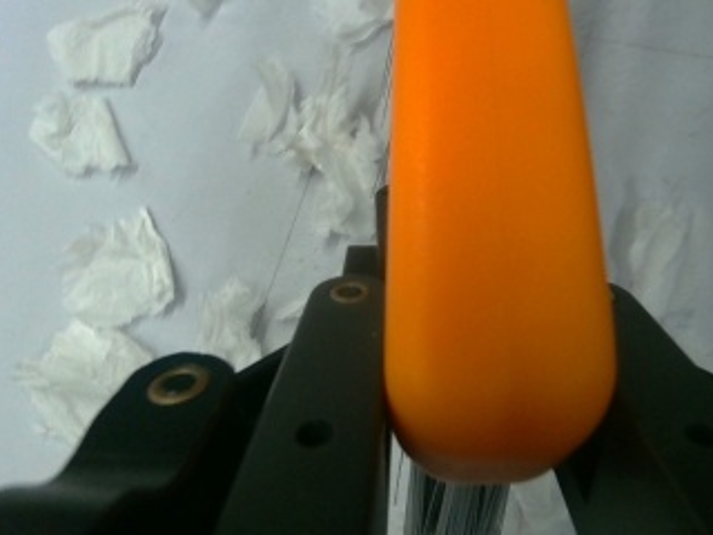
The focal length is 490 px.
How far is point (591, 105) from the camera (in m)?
0.183
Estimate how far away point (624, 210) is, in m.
0.172
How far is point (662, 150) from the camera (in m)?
0.174
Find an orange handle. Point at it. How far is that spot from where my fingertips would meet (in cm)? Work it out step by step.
Where the fingertips would meet: at (433, 246), depth ≈ 10.8 cm
Orange handle: at (502, 346), depth ≈ 6.0 cm
Forward = object depth - fingertip depth = 6.0 - 10.8 = -4.8 cm
Right of the fingertips ≈ 0.6 cm
Down from the fingertips ≈ 1.4 cm
Distance = √(forward² + right² + down²) = √((-4.8)² + 0.6² + 1.4²) = 5.0 cm
